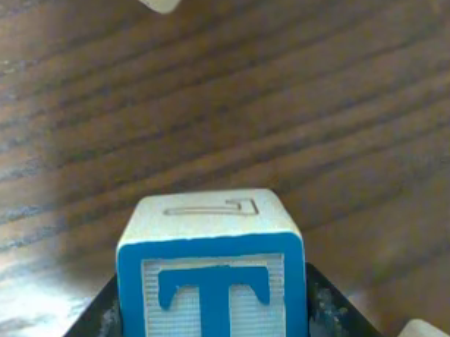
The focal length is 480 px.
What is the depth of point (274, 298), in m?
0.079
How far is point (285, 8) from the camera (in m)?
0.100
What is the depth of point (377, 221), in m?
0.106
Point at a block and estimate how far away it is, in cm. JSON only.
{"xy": [210, 248], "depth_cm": 7.8}
